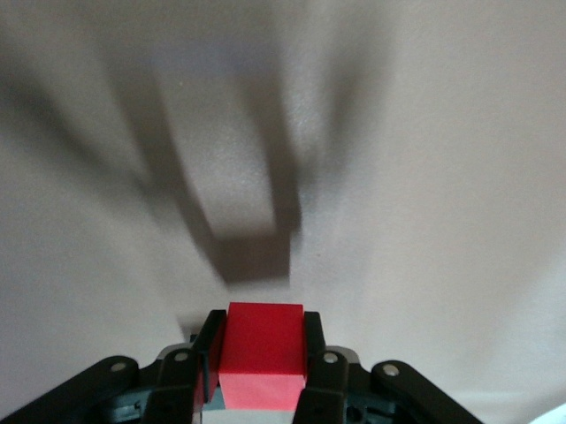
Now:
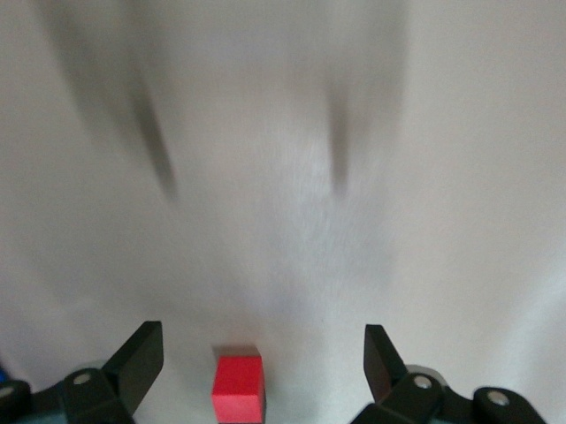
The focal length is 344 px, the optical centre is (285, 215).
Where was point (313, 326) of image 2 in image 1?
[305, 267]
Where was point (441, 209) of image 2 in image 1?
[523, 63]
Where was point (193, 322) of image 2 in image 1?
[129, 273]
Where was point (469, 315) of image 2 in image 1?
[515, 239]
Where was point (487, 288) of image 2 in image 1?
[551, 199]
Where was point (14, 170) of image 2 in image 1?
out of view
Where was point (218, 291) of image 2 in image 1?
[162, 223]
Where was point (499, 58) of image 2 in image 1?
out of view
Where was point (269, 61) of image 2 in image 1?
out of view
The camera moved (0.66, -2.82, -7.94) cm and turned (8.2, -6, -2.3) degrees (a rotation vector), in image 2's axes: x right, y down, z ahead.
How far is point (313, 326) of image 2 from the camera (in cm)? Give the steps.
In image 1: (305, 267)
Lens distortion: small
Corrected for the turn = (305, 267) rotated by (-8.2, 6, 2.3) degrees = (340, 321)
Shift in x = 340 - 313 = 27 px
Pixels from centre = 340 - 285 = 55 px
Depth = (focal length × move right - pixels from centre × move ahead) / shift = (344 × 0.66 - 55 × (-7.94)) / 27 = (227.04 - (-436.7)) / 27 = 663.74 / 27 = 24.6 cm
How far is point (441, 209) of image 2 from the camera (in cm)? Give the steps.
In image 1: (523, 63)
Lens distortion: small
Corrected for the turn = (523, 63) rotated by (-8.2, 6, 2.3) degrees = (572, 119)
Shift in x = 572 - 441 = 131 px
Pixels from centre = 572 - 285 = 287 px
Depth = (focal length × move right - pixels from centre × move ahead) / shift = (344 × 0.66 - 287 × (-7.94)) / 131 = (227.04 - (-2278.78)) / 131 = 2505.82 / 131 = 19.1 cm
